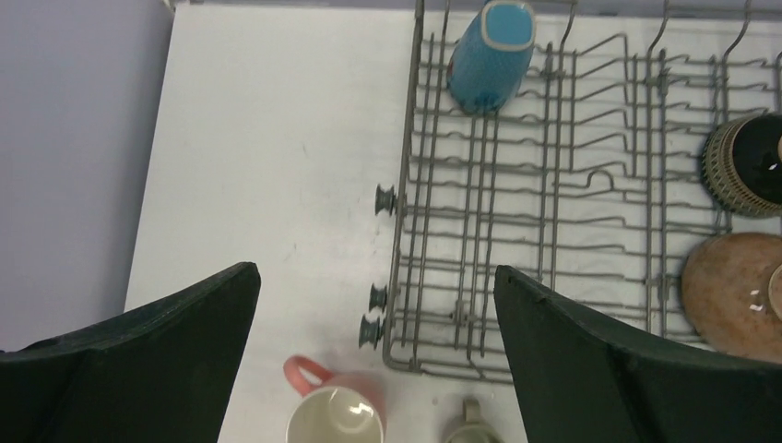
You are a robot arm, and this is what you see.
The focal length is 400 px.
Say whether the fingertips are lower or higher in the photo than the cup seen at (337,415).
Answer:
Higher
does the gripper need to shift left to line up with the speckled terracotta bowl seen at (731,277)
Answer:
Nope
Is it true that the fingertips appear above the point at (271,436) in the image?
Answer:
Yep
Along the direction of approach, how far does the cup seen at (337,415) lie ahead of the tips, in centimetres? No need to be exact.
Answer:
3
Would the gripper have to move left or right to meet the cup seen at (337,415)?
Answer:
left
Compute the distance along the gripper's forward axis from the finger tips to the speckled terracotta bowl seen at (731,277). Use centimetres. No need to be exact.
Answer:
12
